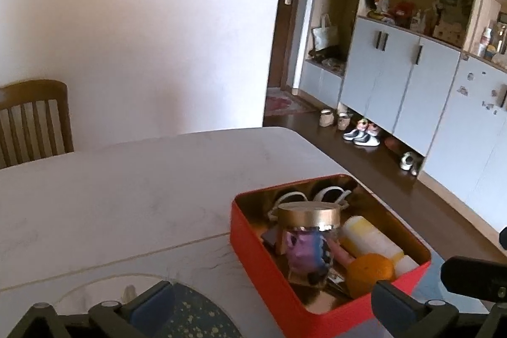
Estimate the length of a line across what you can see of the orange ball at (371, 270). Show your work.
True size ≈ 5.1 cm
Edges: (346, 283), (391, 261)
Apparent size = sqrt((391 - 346)^2 + (283 - 261)^2) = 50 px
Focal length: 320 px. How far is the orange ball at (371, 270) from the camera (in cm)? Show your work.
Distance = focal length * true size / apparent size = 320 * 5.1 / 50 = 32.6 cm
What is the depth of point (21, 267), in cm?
29.6
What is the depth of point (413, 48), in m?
1.792
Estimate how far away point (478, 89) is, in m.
1.479
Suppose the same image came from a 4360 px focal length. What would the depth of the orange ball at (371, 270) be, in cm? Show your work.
Distance = focal length * true size / apparent size = 4360 * 5.1 / 50 = 444.7 cm
